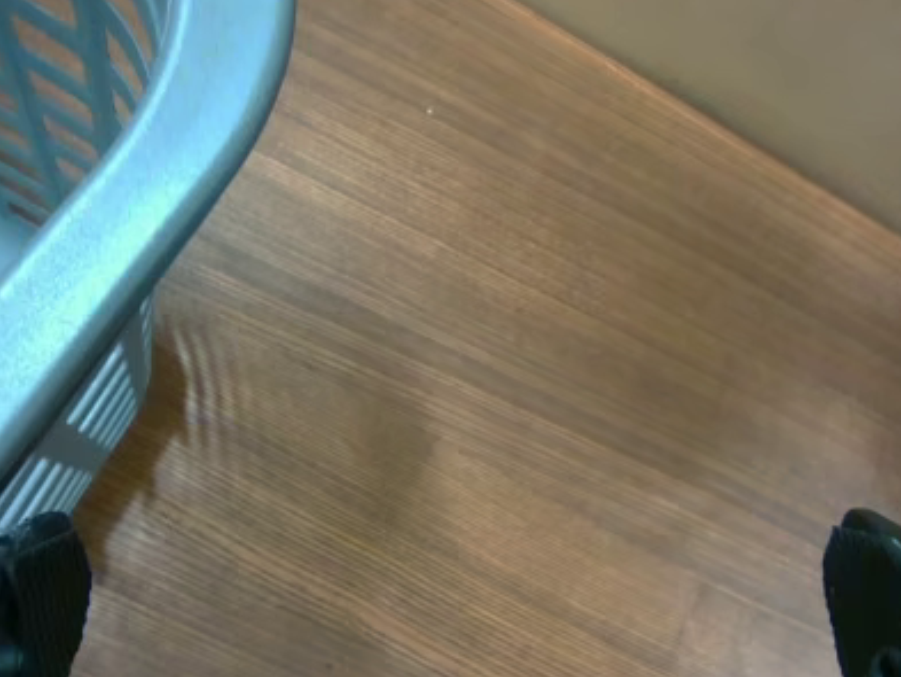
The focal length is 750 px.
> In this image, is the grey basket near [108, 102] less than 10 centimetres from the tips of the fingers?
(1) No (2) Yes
1
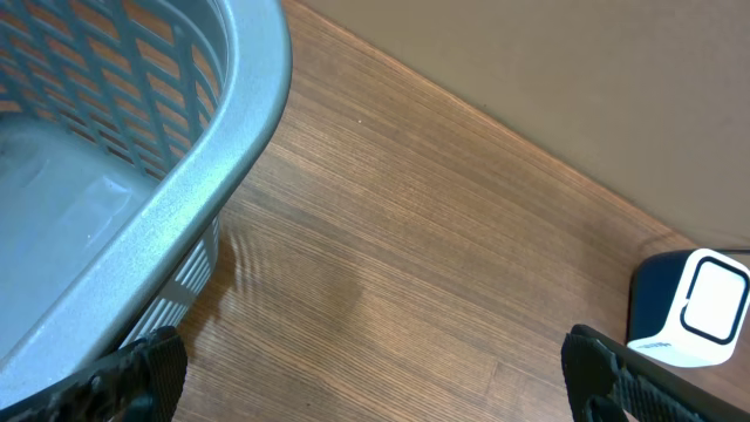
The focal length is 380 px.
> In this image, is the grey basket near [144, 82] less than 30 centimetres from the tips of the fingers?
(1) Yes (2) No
1
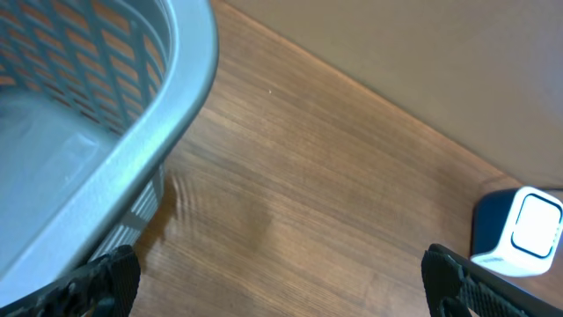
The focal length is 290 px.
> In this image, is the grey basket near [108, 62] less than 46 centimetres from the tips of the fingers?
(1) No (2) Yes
2
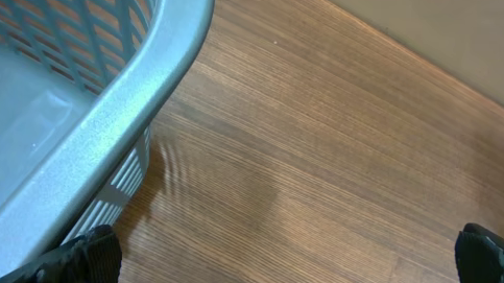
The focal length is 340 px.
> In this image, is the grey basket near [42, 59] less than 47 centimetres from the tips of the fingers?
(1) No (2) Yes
2
